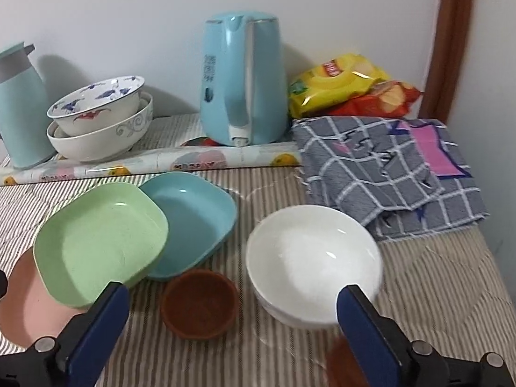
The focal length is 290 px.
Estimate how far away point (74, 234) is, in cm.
29.7
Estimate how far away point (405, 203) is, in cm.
31.6
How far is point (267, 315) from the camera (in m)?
0.263
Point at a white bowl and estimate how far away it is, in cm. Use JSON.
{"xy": [305, 252], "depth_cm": 28.2}
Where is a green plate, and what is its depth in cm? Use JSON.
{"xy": [108, 235], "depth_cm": 29.5}
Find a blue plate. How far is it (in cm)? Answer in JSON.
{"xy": [202, 214], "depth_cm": 35.0}
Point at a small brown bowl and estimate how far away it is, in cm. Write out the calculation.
Location: (199, 307)
Edge pixels: (160, 304), (239, 304)
Span in the image = 239 − 160 = 79 px
Actual span ≈ 7.1 cm
Depth = focal length × actual span ÷ span in the image = 290 × 7.1 ÷ 79 = 26.1 cm
